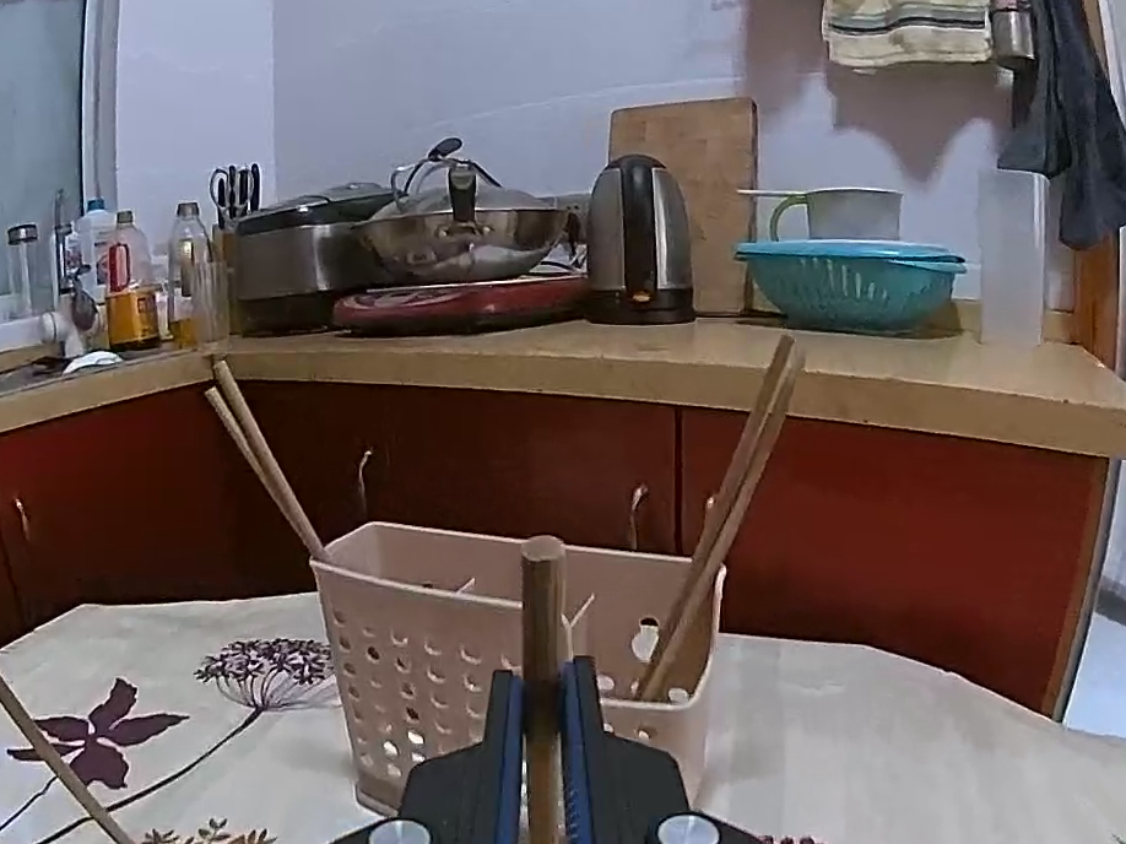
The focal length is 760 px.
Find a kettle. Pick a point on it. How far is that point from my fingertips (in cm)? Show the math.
Where the fingertips would meet: at (545, 712), depth ≈ 12.9 cm
Kettle: at (637, 217), depth ≈ 89.8 cm
Ahead = object depth − fingertip depth = 89.8 − 12.9 = 76.9 cm
Right of the fingertips ≈ 12.3 cm
Down from the fingertips ≈ -39.9 cm
Straight-line distance = √(ahead² + right² + down²) = √(76.9² + 12.3² + (-39.9)²) = 87.5 cm
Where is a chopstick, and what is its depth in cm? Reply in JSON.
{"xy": [773, 400], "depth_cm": 29.5}
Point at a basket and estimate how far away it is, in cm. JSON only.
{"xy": [821, 283], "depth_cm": 81.6}
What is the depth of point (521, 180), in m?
1.283
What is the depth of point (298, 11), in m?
1.479
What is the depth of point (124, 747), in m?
0.421
